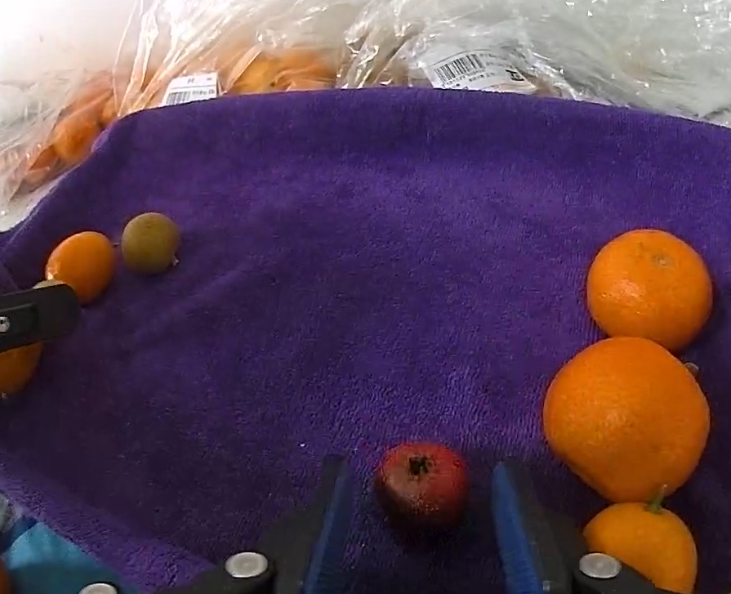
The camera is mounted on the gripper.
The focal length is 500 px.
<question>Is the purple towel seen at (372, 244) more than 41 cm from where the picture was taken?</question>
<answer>No</answer>
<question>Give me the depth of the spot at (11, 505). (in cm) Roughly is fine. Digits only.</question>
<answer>15</answer>
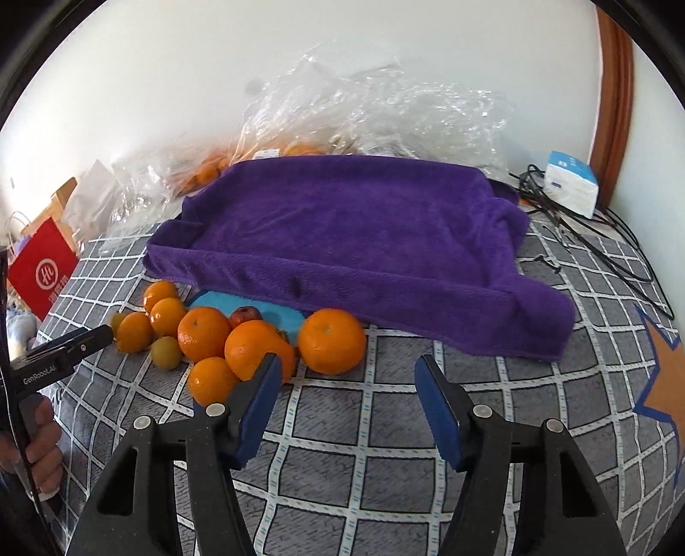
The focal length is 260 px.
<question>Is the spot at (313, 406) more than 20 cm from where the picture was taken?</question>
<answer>No</answer>
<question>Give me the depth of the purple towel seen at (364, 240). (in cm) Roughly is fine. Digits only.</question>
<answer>23</answer>
